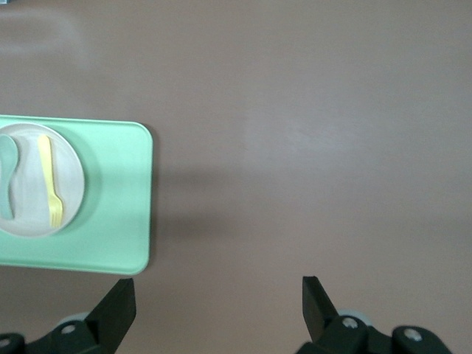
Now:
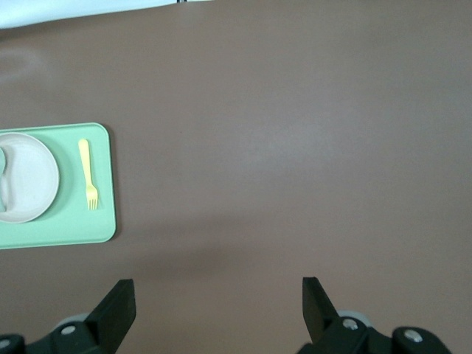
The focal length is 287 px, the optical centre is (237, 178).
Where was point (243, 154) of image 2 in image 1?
[322, 187]
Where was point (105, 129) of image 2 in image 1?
[148, 132]
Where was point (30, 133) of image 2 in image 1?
[52, 125]
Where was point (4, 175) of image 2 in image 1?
[15, 173]
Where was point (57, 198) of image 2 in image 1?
[79, 212]
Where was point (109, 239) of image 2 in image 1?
[140, 270]
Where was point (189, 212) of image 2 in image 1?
[244, 250]
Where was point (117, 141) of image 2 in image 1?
[162, 149]
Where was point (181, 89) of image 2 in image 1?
[254, 92]
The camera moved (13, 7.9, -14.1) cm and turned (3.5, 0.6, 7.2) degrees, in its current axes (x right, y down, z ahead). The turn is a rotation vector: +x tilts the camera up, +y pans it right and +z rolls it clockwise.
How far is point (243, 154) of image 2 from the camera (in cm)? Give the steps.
Same point in image 1: (322, 187)
Lens distortion: small
Corrected for the turn = (322, 187) rotated by (-3.5, -0.6, -7.2) degrees = (321, 194)
Disparity in x = 321 - 243 = 78 px
Pixels from centre = 321 - 237 = 84 px
Depth = (focal length * move right - pixels from centre * move ahead) / disparity = (287 * 13 - 84 * (-14.1)) / 78 = (3731 - (-1184.4)) / 78 = 4915.4 / 78 = 63.0 cm
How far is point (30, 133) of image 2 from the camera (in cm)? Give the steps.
Same point in image 1: (52, 125)
Lens distortion: small
Corrected for the turn = (52, 125) rotated by (-3.5, -0.6, -7.2) degrees = (45, 166)
Disparity in y = 166 - 133 = 33 px
Pixels from centre = 166 - 178 = -12 px
Depth = (focal length * move down - pixels from centre * move ahead) / disparity = (287 * 7.9 - (-12) * (-14.1)) / 33 = (2267.3 - 169.2) / 33 = 2098.1 / 33 = 63.6 cm
